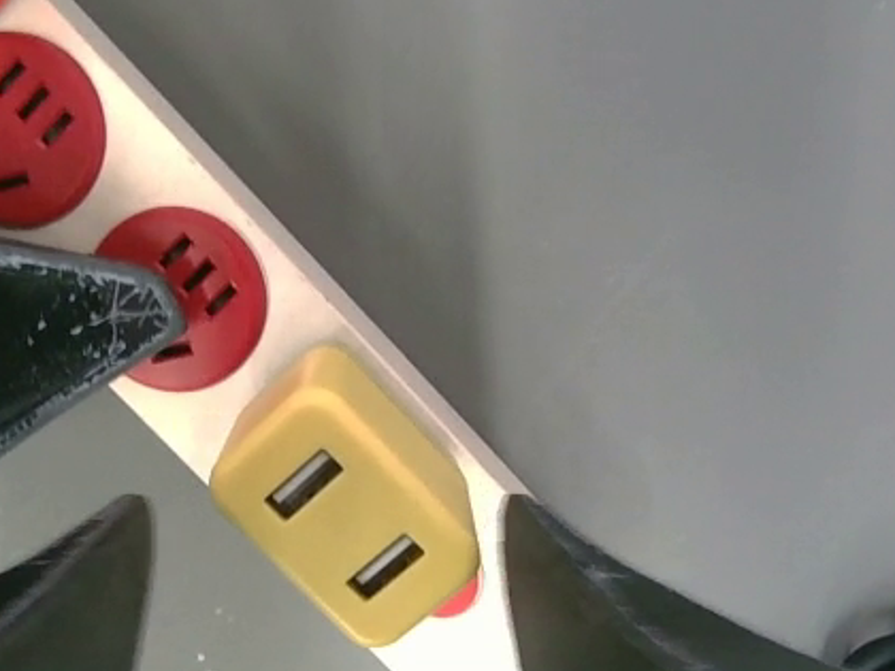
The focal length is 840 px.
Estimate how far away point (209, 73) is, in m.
0.187
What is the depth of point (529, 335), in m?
0.196
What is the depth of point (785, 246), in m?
0.186
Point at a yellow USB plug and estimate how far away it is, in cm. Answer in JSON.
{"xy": [348, 499], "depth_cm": 14.5}
